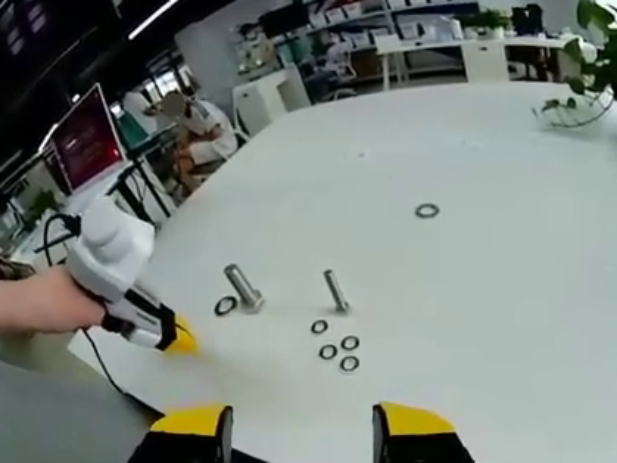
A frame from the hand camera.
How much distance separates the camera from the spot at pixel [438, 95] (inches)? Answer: 36.0 inches
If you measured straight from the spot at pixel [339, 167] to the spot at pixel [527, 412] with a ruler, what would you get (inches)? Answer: 22.1 inches
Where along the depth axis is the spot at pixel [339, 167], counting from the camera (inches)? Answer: 25.6 inches
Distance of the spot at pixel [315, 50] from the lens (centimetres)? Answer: 473.2 centimetres
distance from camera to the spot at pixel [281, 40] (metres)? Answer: 4.023 metres
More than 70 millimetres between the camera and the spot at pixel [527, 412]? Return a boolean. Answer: true
